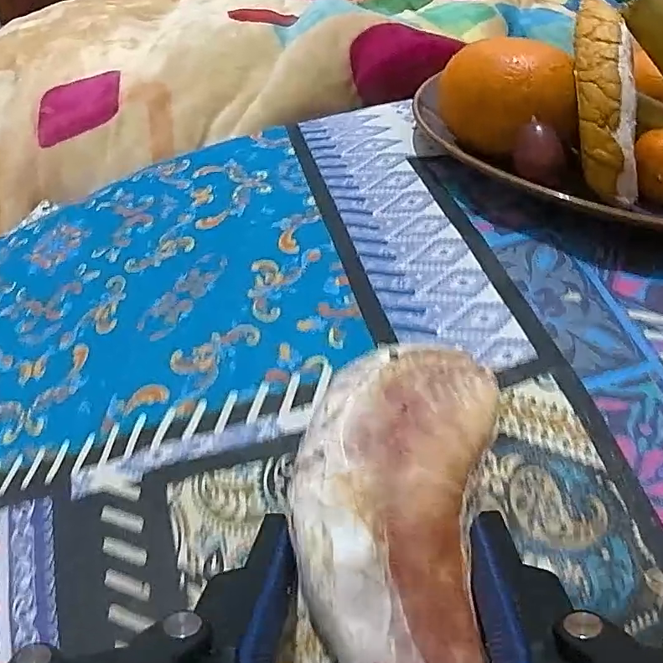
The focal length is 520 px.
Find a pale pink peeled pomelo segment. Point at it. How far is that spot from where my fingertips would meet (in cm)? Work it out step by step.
Where the fingertips would meet: pixel (385, 531), depth ≈ 13.1 cm
Pale pink peeled pomelo segment: pixel (398, 520), depth ≈ 10.4 cm
Forward = object depth - fingertip depth = 10.4 - 13.1 = -2.7 cm
Right of the fingertips ≈ 0.3 cm
Down from the fingertips ≈ -0.9 cm
Straight-line distance = sqrt(forward^2 + right^2 + down^2) = sqrt((-2.7)^2 + 0.3^2 + (-0.9)^2) = 2.9 cm
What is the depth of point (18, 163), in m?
0.374
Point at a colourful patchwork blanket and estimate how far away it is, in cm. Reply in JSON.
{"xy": [218, 49], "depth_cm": 39.8}
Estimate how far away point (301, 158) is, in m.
0.235
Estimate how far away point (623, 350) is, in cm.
15.6
